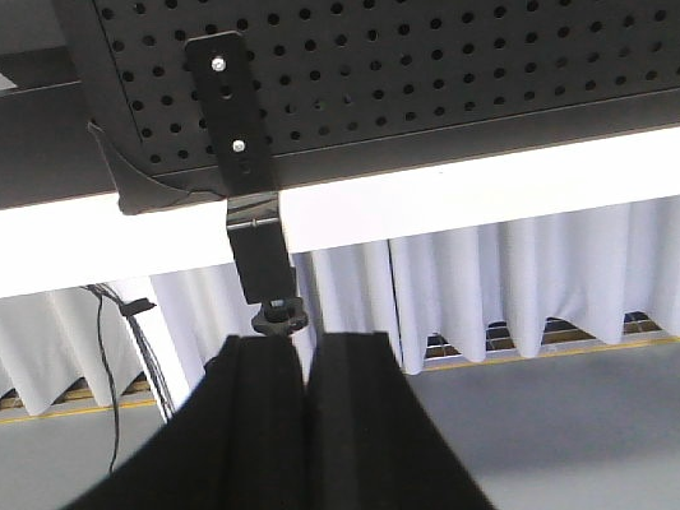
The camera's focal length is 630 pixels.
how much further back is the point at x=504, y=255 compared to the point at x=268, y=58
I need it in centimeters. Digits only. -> 96.6
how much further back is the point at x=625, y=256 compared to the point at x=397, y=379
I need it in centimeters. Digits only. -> 116.3
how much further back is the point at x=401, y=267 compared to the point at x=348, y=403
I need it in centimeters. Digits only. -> 114.6
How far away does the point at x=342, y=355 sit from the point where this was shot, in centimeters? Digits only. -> 10.4
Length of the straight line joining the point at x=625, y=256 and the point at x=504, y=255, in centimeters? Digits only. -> 22.5
